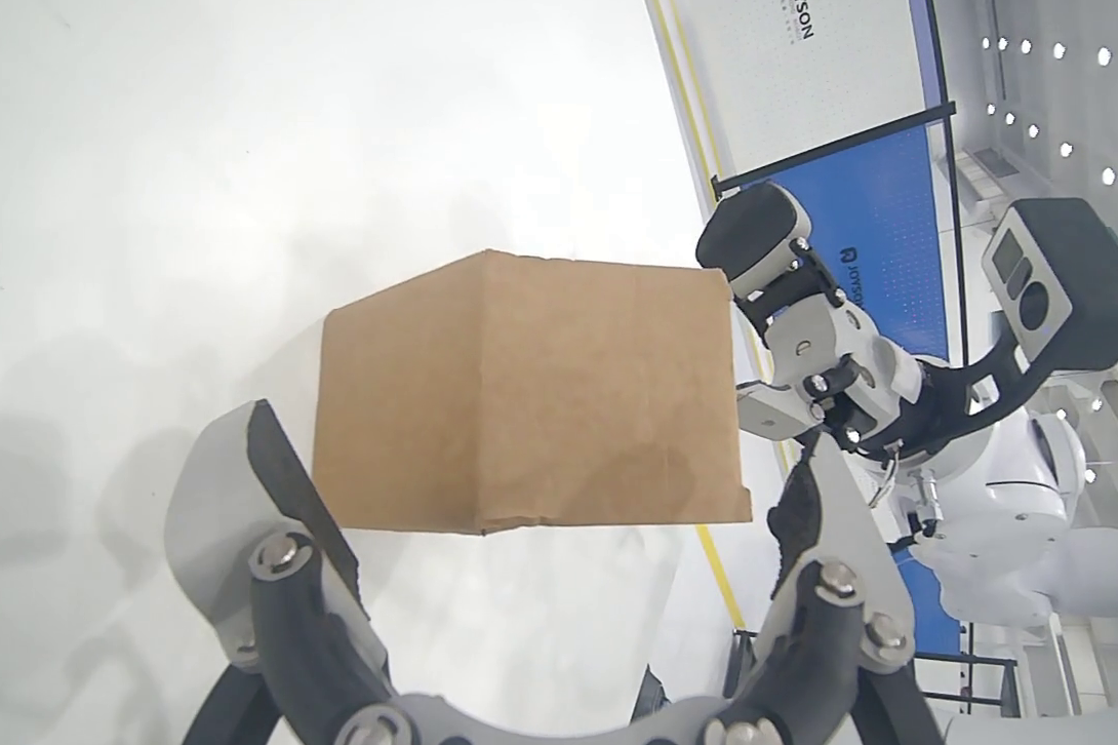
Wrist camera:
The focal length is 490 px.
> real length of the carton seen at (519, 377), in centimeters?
Roughly 14.5 centimeters
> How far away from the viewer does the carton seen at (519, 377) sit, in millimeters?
Roughly 137 millimeters
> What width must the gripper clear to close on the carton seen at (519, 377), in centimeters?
Roughly 7.7 centimeters
